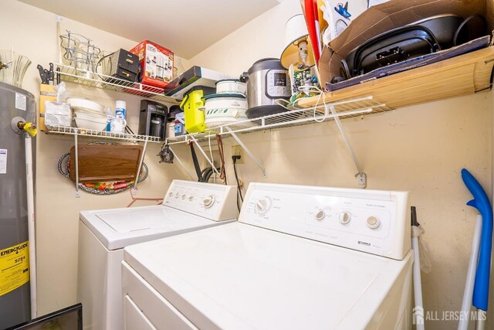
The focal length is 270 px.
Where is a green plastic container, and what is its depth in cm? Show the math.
Position in the image: (194, 108)
Edges: (191, 132), (198, 86)
Apparent size = sqrt((198 - 191)**2 + (132 - 86)**2) = 47 px
Physical size ~ 27.0 cm
Depth = focal length * physical size / apparent size = 270 * 27.0 / 47 = 155.1 cm
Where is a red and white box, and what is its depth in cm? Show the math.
Position in the image: (154, 63)
Edges: (144, 40), (164, 86)
Apparent size = sqrt((164 - 144)**2 + (86 - 40)**2) = 50 px
Physical size ~ 32.4 cm
Depth = focal length * physical size / apparent size = 270 * 32.4 / 50 = 175.0 cm
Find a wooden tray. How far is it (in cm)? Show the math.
Position in the image: (105, 162)
Edges: (69, 166), (139, 160)
Apparent size = sqrt((139 - 69)**2 + (166 - 160)**2) = 70 px
Physical size ~ 45.8 cm
Depth = focal length * physical size / apparent size = 270 * 45.8 / 70 = 176.7 cm
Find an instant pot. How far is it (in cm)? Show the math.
Position in the image: (266, 87)
Edges: (261, 116), (272, 58)
Apparent size = sqrt((272 - 261)**2 + (116 - 58)**2) = 59 px
Physical size ~ 26.2 cm
Depth = focal length * physical size / apparent size = 270 * 26.2 / 59 = 119.9 cm
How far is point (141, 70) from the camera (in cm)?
168.8
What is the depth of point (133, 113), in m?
1.92
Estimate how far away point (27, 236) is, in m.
1.29
